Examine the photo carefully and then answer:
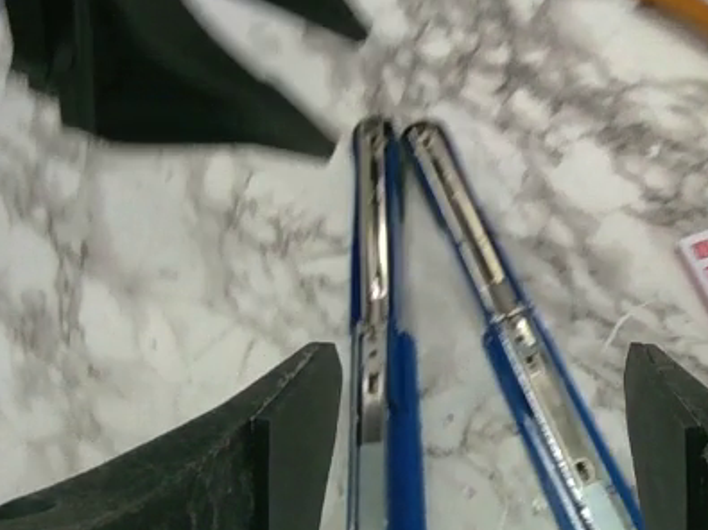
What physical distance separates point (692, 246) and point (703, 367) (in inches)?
2.57

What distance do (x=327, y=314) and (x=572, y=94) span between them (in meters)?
0.20

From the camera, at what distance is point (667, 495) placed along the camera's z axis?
0.338 feet

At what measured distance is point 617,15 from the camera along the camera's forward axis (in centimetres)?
49.9

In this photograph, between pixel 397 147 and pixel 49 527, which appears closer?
pixel 49 527

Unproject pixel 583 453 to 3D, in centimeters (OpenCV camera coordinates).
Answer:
(9.9, 8.2, 32.4)

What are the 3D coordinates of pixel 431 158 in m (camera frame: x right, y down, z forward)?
(0.044, -0.060, 0.438)

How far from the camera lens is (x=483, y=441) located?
14.48 inches

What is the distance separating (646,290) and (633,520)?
126mm

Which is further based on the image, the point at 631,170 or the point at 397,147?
the point at 397,147

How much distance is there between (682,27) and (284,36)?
279 mm

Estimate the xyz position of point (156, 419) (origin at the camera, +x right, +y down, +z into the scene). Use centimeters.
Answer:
(-9.8, 8.0, 42.9)

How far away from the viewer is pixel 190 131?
0.906 ft

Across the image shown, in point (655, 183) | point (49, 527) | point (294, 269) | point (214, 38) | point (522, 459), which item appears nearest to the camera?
point (49, 527)

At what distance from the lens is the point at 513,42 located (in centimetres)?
51.2

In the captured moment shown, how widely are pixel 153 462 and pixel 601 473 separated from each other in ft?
0.86

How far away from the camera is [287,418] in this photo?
0.12 metres

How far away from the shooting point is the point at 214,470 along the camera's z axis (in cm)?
9.2

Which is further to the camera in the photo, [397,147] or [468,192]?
[397,147]

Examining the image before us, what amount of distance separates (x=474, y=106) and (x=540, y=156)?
0.202 feet

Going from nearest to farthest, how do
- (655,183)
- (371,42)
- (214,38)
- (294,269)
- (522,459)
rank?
(214,38), (522,459), (655,183), (294,269), (371,42)

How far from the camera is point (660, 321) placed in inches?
14.68

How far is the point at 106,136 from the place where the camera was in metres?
0.27
